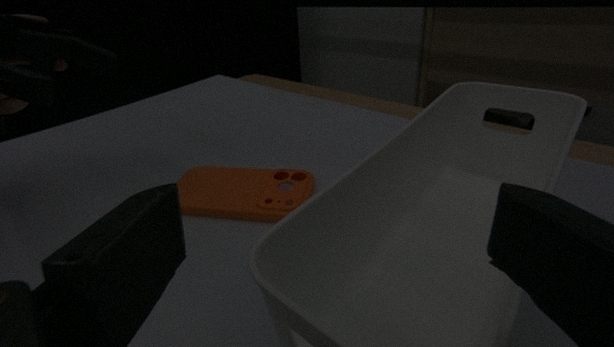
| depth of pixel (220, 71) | 139.7 centimeters |
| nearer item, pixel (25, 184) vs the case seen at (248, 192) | the case seen at (248, 192) |
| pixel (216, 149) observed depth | 42.9 centimeters |
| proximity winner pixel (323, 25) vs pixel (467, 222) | pixel (467, 222) |
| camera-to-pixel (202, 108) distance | 57.2 centimeters |
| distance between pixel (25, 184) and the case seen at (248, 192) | 30.1 centimeters |
